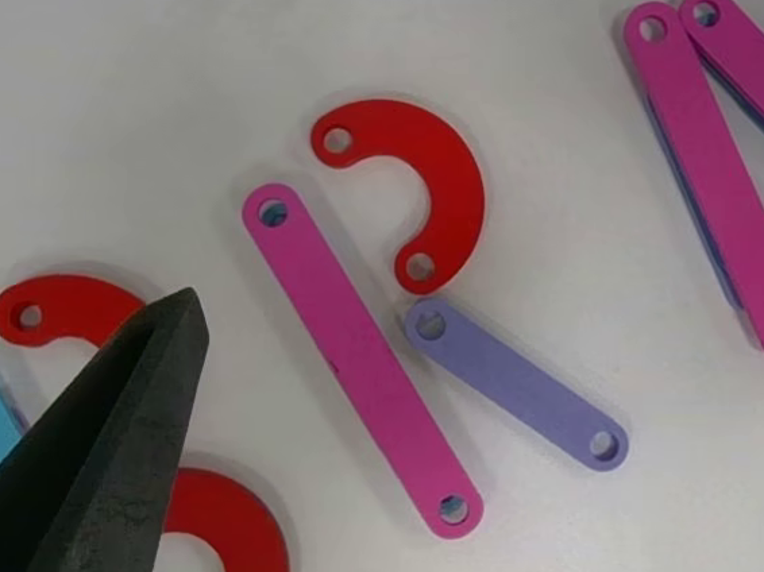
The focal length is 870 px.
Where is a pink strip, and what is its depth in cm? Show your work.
Location: (357, 351)
Opposite edges: (258, 189), (466, 533)
Span in pixels = √((466 - 258)² + (533 - 189)²) = 402 px
Actual span ≈ 13.1 cm
Depth = focal length × actual span / span in pixels = 870 × 13.1 / 402 = 28.4 cm
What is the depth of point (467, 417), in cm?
29.6
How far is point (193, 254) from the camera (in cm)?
28.8
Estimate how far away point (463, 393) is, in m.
0.296
